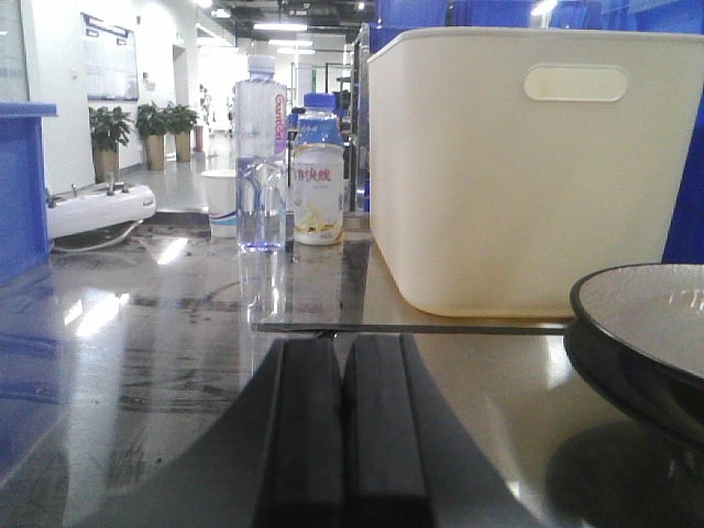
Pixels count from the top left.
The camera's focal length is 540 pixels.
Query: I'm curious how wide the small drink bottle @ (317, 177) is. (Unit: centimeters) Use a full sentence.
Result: In reality, the small drink bottle @ (317, 177) is 6.2 cm wide.
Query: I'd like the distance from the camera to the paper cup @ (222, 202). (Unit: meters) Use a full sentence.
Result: Seen from the camera, the paper cup @ (222, 202) lies at a depth of 0.687 m.
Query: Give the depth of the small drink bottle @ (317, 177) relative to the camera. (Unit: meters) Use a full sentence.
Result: From where the picture was taken, the small drink bottle @ (317, 177) is about 0.645 m away.
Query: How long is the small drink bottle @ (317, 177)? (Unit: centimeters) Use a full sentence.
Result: Measured end to end, the small drink bottle @ (317, 177) is approximately 18.4 cm.
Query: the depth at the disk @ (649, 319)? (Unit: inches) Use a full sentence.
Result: Along the camera's viewing axis, the disk @ (649, 319) is 12.2 in out.
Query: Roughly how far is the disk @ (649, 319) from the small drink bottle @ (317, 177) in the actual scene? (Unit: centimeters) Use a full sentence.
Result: The disk @ (649, 319) and the small drink bottle @ (317, 177) sit about 41.0 cm from each other.
